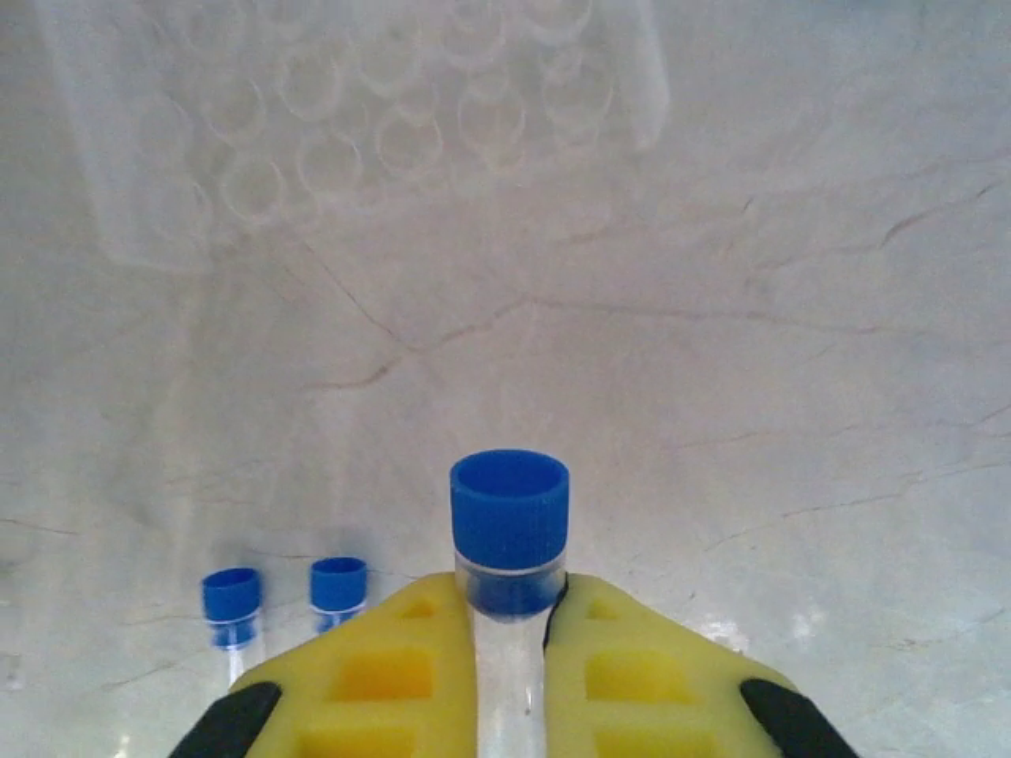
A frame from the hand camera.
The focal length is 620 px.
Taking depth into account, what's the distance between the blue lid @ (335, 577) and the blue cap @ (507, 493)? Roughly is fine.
Roughly 0.11 metres
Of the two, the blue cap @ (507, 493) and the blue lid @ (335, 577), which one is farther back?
The blue lid
